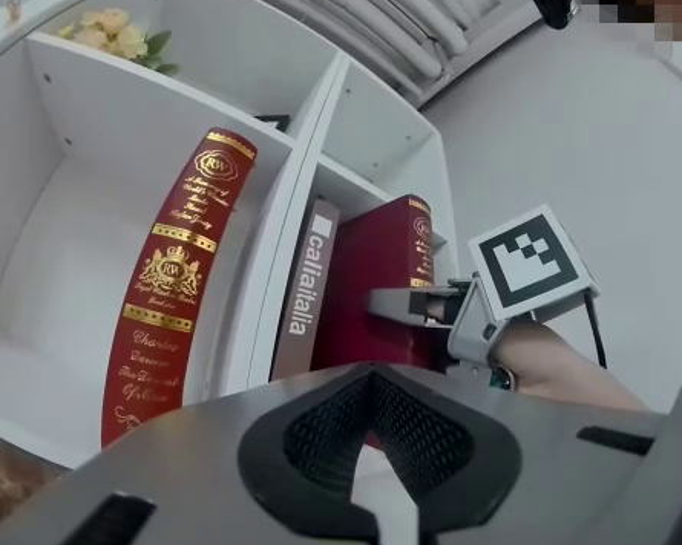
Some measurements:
Depth to the spot at pixel x=221, y=282, please. Spell it out. Thirty-six centimetres.
Would the spot at pixel x=259, y=81 be more than 90 centimetres from the camera in this shot? No.
Any idea how far the spot at pixel x=259, y=81 is from the spot at pixel x=488, y=277? Spell it out. Fifty-nine centimetres.
Relative to the camera, is the spot at pixel x=488, y=277 nearer than the spot at pixel x=439, y=123? Yes.
